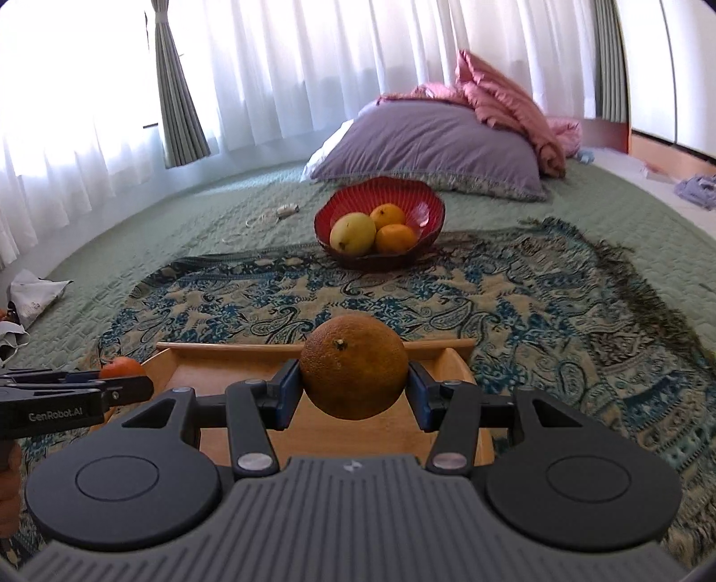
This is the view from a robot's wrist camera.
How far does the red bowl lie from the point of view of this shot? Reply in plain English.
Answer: Around 0.552 m.
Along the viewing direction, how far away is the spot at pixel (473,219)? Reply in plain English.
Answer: It's roughly 0.640 m from the lens.
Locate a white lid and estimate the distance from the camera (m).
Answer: I'd need a view that shows the white lid, and this one doesn't.
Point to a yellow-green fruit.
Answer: (352,234)
